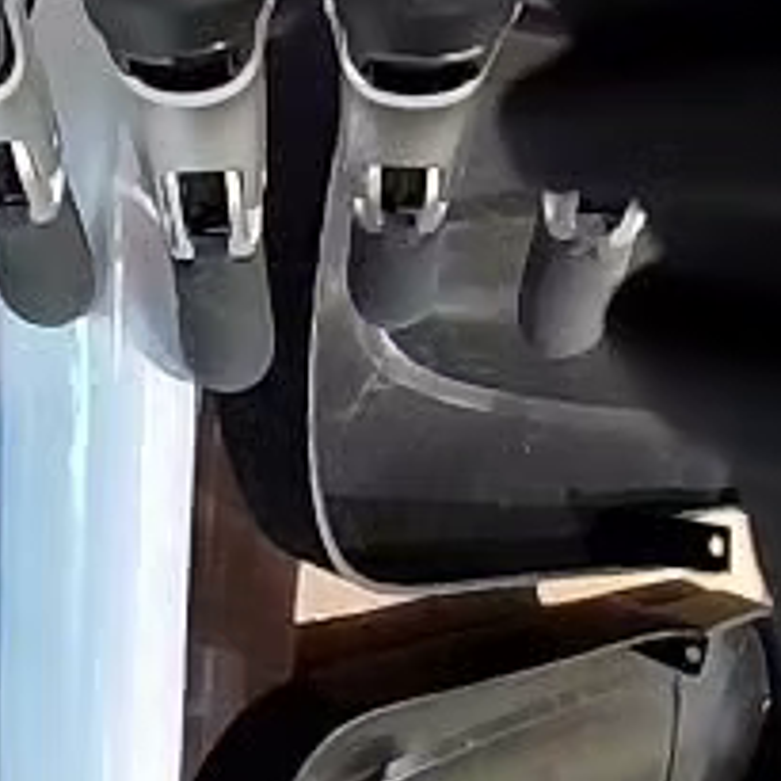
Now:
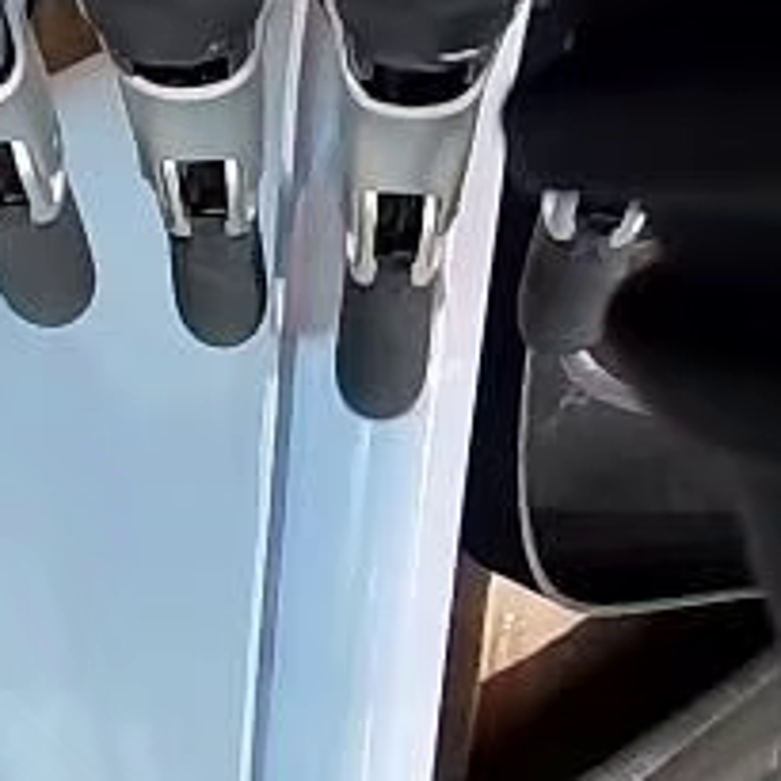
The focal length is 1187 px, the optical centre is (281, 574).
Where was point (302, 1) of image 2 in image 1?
out of view
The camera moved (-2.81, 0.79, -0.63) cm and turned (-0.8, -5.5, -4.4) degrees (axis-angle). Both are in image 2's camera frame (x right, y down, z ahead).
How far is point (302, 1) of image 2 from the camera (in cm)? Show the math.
Same point in image 1: out of view, so can't triangulate
Depth ≈ 16.4 cm
